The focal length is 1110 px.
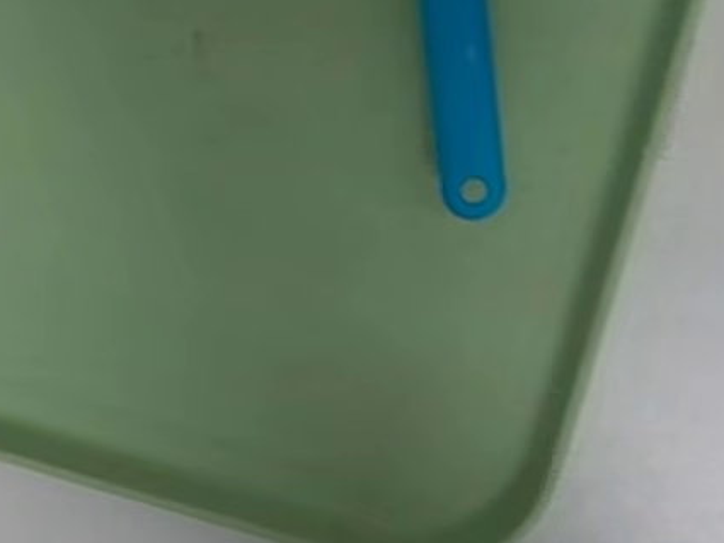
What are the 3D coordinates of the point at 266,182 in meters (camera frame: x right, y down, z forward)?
(-0.024, -0.022, 0.276)

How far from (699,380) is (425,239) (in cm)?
7.3

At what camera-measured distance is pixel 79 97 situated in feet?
0.912

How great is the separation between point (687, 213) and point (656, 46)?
0.127 feet

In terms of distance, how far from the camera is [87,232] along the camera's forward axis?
28.3 cm

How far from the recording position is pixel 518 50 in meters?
0.265

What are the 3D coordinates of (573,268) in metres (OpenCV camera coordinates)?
(0.049, 0.000, 0.271)

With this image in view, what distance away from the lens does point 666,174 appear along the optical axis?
26.8cm

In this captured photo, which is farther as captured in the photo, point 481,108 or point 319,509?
point 319,509

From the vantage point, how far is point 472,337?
0.276m

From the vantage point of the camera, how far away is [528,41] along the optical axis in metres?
0.265

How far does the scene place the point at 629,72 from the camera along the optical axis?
263 millimetres

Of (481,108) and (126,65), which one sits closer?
(481,108)

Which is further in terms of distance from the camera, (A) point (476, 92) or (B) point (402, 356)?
(B) point (402, 356)

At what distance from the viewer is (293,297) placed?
279 millimetres

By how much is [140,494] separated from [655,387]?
13.1cm

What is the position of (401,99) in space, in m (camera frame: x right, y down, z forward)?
(0.008, -0.040, 0.270)

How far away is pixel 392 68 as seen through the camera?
0.882 ft

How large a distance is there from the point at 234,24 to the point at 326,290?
68 mm

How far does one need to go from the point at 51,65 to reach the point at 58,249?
0.047m

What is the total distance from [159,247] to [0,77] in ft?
0.196
